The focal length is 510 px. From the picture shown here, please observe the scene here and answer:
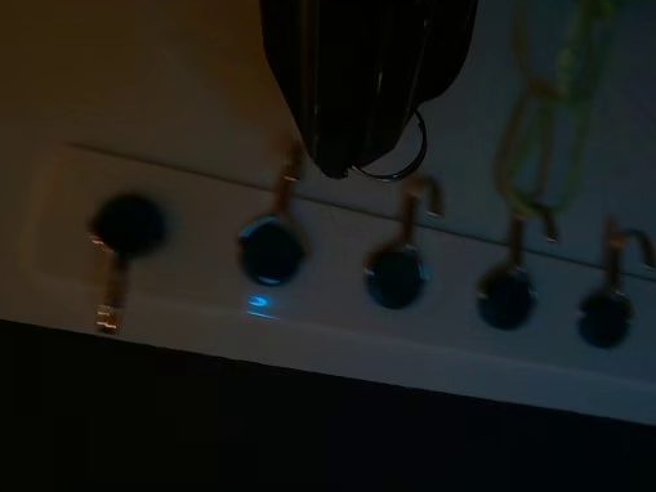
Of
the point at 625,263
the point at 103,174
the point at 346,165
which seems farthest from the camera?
the point at 625,263

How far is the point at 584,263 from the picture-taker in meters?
0.203

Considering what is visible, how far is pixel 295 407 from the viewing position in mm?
194

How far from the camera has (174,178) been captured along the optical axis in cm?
16.5

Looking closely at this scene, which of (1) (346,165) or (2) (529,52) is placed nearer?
(1) (346,165)

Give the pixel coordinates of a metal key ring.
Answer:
(402, 157)

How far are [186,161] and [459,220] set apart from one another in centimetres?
9.8

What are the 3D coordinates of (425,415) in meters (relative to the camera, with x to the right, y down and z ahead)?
(0.039, 0.066, 0.205)

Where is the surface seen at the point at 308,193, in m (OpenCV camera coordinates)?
(-0.006, -0.018, 0.174)

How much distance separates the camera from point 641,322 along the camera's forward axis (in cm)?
21.3

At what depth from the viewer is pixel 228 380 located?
0.186 metres

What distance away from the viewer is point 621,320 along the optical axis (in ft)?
0.692

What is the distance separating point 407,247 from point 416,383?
0.055 meters

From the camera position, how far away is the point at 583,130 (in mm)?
191

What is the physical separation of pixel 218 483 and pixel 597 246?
0.554ft

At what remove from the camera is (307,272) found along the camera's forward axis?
182mm

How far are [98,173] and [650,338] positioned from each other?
0.219m
